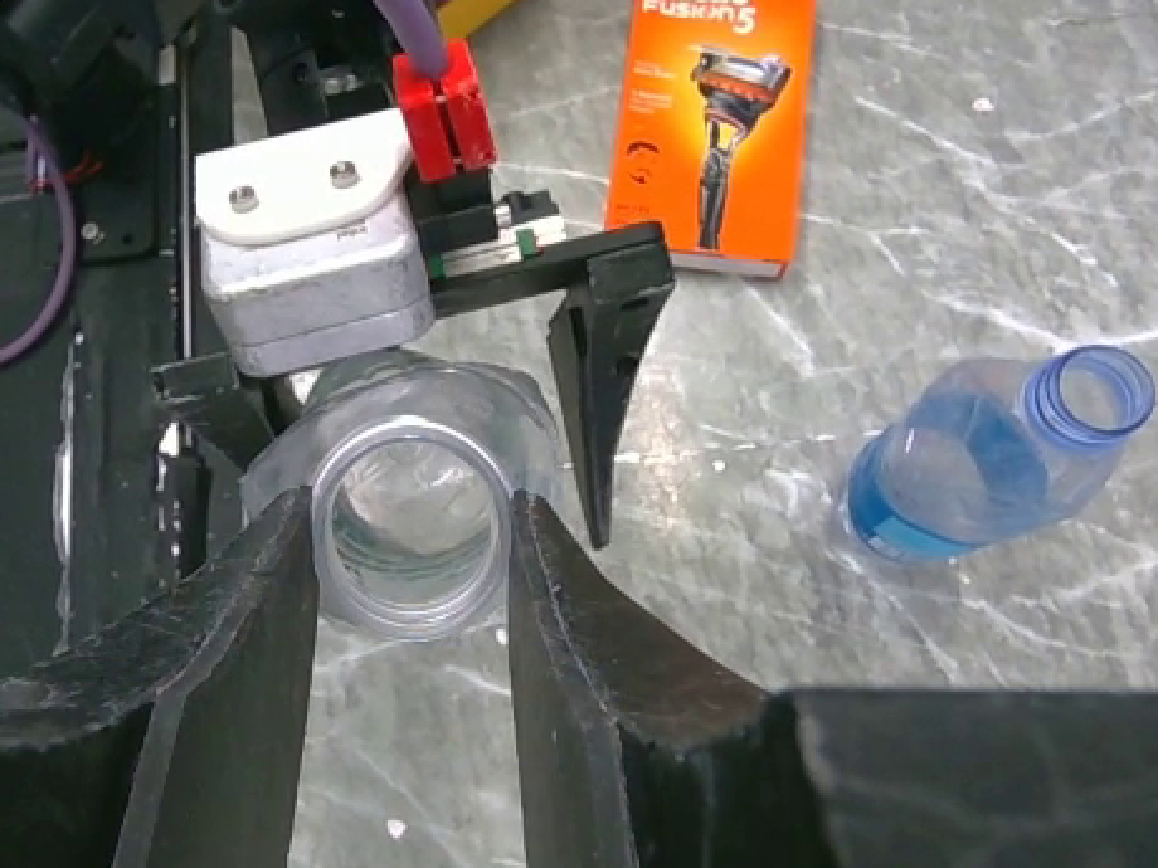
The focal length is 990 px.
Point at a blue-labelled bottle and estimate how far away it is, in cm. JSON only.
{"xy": [1008, 449], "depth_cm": 32.3}
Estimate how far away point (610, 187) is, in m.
0.540
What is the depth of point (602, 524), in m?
0.331
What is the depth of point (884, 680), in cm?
47.7
